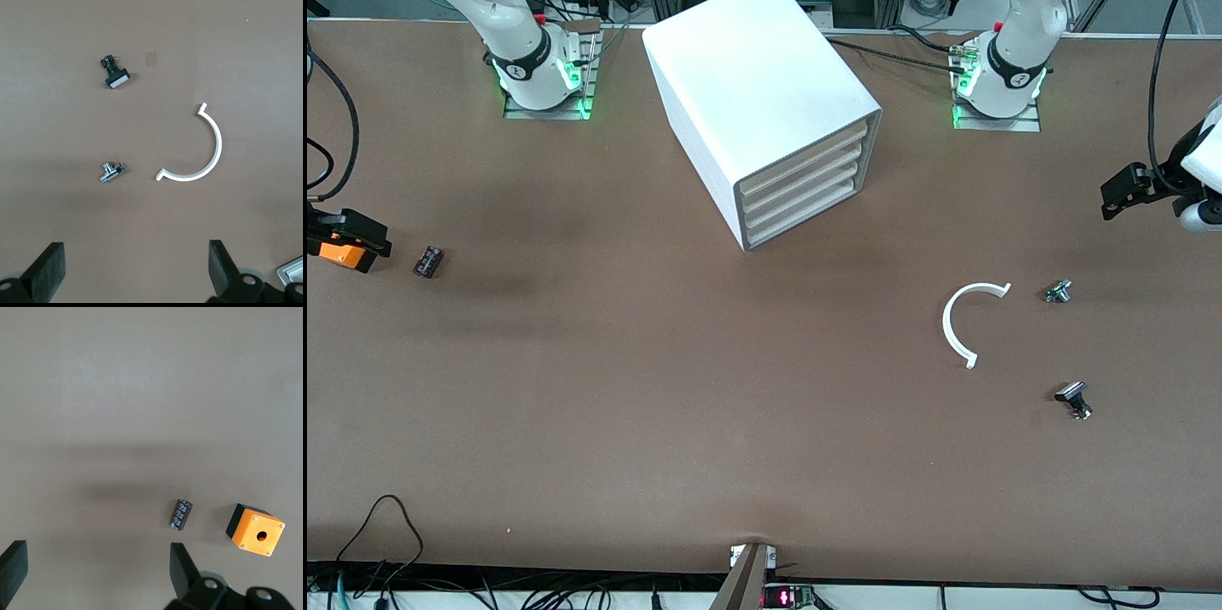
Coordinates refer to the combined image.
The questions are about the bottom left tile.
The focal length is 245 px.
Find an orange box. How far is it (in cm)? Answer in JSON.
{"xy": [257, 531], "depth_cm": 48.9}
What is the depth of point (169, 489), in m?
0.533
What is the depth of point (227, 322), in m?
0.466
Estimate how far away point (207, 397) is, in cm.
49.4
